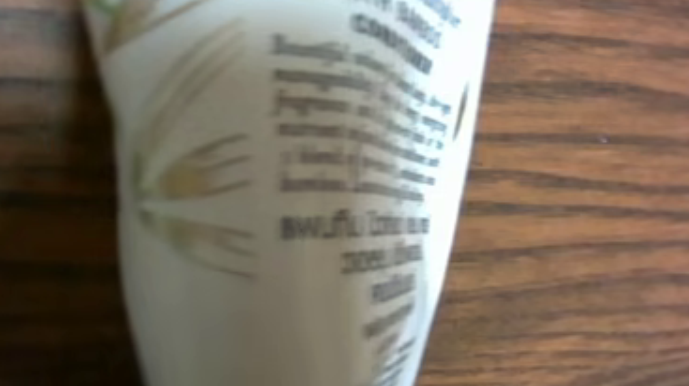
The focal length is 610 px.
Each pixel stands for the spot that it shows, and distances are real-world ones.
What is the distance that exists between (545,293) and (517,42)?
4.7 centimetres

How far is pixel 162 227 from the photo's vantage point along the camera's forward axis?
0.071 meters

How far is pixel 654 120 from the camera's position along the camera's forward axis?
12.9 cm

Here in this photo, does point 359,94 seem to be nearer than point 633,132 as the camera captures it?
Yes

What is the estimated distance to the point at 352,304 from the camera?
0.077 metres

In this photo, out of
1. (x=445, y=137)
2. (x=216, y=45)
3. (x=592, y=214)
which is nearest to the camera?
(x=216, y=45)

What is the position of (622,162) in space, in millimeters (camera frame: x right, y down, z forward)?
(54, -6, 126)

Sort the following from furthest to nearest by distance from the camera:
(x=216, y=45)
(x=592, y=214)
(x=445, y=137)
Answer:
1. (x=592, y=214)
2. (x=445, y=137)
3. (x=216, y=45)

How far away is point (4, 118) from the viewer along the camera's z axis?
8.3cm

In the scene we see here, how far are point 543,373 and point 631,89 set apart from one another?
5.8cm

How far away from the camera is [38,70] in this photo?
0.084m

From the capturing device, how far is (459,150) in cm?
10.9

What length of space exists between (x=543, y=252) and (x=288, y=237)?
66 millimetres

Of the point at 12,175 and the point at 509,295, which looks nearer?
the point at 12,175

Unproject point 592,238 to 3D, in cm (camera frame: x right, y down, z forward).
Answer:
(4.8, 0.9, 12.5)

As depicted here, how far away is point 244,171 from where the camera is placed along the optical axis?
71mm

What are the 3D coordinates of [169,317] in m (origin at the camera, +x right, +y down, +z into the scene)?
(-0.021, 0.015, 0.071)

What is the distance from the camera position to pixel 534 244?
120mm

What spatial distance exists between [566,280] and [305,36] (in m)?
0.077

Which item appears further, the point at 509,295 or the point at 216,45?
the point at 509,295

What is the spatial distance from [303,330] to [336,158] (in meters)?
0.021

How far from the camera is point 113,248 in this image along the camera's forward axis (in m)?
0.089
